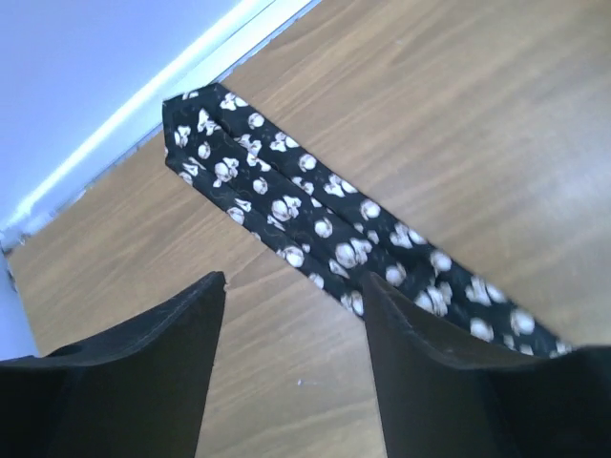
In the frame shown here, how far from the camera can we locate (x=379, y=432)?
0.244m

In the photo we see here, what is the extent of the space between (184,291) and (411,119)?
0.601 ft

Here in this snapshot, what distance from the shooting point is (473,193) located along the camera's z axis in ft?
0.737

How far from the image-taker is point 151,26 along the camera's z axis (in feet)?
0.906

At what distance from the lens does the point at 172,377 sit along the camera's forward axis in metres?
0.092

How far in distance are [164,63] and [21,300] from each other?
0.280m

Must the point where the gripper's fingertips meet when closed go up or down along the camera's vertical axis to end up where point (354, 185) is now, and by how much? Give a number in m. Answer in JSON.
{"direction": "up", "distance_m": 0.051}

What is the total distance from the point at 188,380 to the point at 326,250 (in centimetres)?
15.7

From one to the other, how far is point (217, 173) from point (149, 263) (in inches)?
4.04

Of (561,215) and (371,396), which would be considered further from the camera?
(371,396)

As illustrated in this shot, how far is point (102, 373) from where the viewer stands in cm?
6.2

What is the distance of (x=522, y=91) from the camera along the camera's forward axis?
21.6 centimetres

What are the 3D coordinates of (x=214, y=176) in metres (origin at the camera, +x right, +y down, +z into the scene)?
(-0.072, -0.044, 0.288)

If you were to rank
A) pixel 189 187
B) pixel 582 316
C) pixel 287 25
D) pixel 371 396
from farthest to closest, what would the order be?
pixel 189 187, pixel 287 25, pixel 371 396, pixel 582 316

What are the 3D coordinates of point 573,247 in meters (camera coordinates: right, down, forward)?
(0.148, 0.008, 0.206)

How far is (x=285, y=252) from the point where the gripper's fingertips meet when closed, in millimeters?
118

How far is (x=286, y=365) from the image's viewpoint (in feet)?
0.881

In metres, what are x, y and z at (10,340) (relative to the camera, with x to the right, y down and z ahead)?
(-0.319, 0.114, 0.395)

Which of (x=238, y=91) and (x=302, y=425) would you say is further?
(x=238, y=91)

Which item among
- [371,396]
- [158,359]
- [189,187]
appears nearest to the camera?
[158,359]

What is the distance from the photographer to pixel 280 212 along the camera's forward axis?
0.263 metres

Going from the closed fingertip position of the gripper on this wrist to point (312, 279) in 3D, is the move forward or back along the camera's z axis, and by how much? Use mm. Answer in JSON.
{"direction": "forward", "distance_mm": 111}

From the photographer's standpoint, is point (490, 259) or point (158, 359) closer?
point (158, 359)

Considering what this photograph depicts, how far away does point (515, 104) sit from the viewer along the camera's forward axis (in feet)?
0.712

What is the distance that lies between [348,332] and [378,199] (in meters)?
0.091

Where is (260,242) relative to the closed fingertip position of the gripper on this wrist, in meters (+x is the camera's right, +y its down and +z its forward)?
(-0.029, -0.012, 0.128)

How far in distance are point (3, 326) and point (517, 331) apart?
0.486 meters
